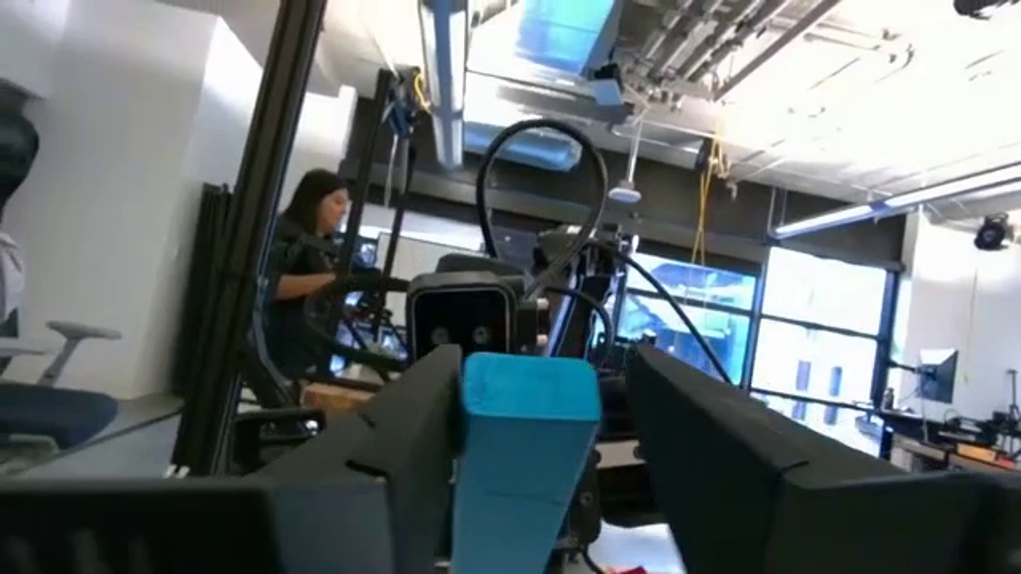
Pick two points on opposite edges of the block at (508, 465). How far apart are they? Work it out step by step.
True size ≈ 2.3 cm
Edges: (459, 462), (583, 470)
Size in the image = √((583 − 459)² + (470 − 462)²) = 124 px
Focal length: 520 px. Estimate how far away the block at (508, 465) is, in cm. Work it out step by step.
Depth = focal length × true size ÷ size in the image = 520 × 2.3 ÷ 124 = 9.6 cm
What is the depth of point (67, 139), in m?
3.003
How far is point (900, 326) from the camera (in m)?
4.301
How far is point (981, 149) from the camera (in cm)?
348.4
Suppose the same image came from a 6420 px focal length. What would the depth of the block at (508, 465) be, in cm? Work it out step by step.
Depth = focal length × true size ÷ size in the image = 6420 × 2.3 ÷ 124 = 119.1 cm
